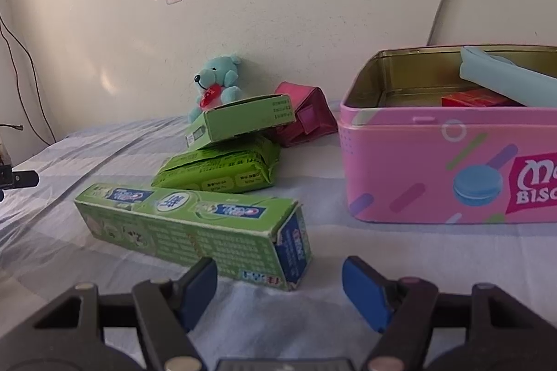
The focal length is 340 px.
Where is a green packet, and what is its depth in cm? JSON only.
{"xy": [241, 163], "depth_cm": 26.9}
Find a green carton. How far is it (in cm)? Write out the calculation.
Pixel: (256, 113)
Edge pixels: (233, 103), (242, 134)
Span in pixels = sqrt((242 - 233)^2 + (134 - 103)^2) = 32 px
Physical span: about 2.7 cm
Depth = focal length * physical span / span in pixels = 340 * 2.7 / 32 = 28.7 cm
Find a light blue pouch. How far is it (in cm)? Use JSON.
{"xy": [533, 88], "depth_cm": 25.3}
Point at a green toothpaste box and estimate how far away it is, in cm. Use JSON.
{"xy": [256, 240], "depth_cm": 15.6}
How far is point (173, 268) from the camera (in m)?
0.207
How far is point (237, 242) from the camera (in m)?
0.164
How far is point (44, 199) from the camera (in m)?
0.375
